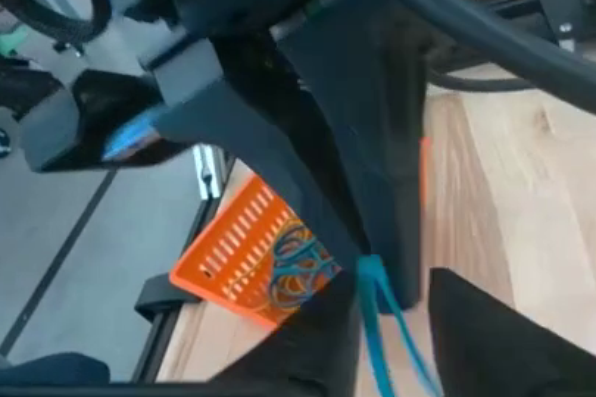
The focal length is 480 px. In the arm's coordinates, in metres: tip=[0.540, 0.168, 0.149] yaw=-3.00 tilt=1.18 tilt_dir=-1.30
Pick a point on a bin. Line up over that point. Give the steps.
Bin: at (262, 247)
Going straight down, the gripper lands: below the image
Gap right in the image ≈ -0.122 m
Gap up in the image ≈ 0.160 m
Image right, in the arm's axes = (cos(yaw), sin(yaw)) = (cos(-3.00), sin(-3.00)) = (-0.990, -0.141)
Image up, in the arm's axes = (-sin(yaw), cos(yaw)) = (0.141, -0.990)
Move = gap right * image right + gap up * image up = -0.122 * (-0.990, -0.141) + 0.160 * (0.141, -0.990) = (0.143, -0.141) m
Goal = tip + move = (0.540, 0.168) + (0.143, -0.141) = (0.683, 0.027) m
Distance to move = sqrt(0.143^2 + (-0.141)^2) = 0.201 m
Lined up to begin with (within 0.02 m)? 0.201 >= 0.02, so no
